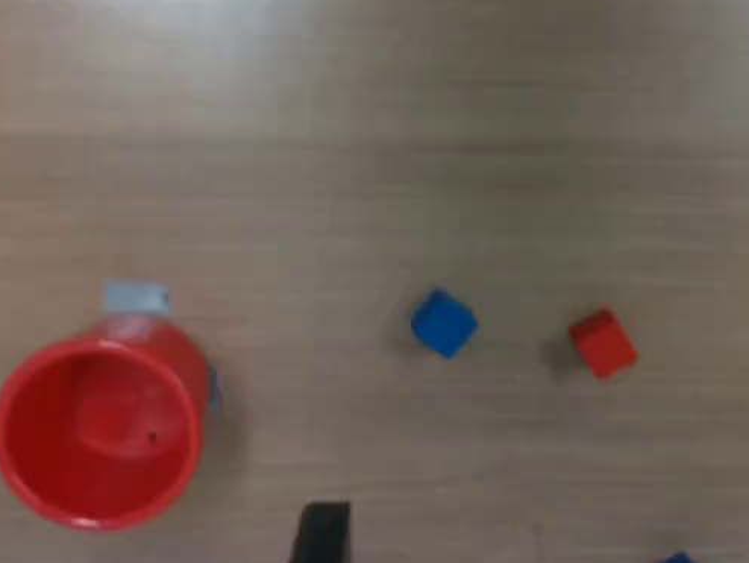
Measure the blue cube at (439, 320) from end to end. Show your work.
Physical span ~ 3.2 cm
Opposite edges: (420, 305), (466, 342)
Apparent span = sqrt((466 - 420)**2 + (342 - 305)**2) = 59 px
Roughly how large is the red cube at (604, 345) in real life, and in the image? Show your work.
Physical span ~ 3.1 cm
Opposite edges: (588, 318), (618, 369)
Apparent span = sqrt((618 - 588)**2 + (369 - 318)**2) = 59 px
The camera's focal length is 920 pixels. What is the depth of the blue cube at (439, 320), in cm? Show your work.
Distance = focal length * physical span / apparent span = 920 * 3.2 / 59 = 49.9 cm
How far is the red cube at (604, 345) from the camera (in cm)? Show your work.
Distance = focal length * physical span / apparent span = 920 * 3.1 / 59 = 48.3 cm
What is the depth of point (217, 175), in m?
0.491
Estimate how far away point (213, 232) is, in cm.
49.6
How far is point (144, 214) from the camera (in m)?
0.492
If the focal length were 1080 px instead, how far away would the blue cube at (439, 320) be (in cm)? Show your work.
Distance = focal length * physical span / apparent span = 1080 * 3.2 / 59 = 58.6 cm
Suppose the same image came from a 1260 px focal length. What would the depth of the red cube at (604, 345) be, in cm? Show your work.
Distance = focal length * physical span / apparent span = 1260 * 3.1 / 59 = 66.2 cm
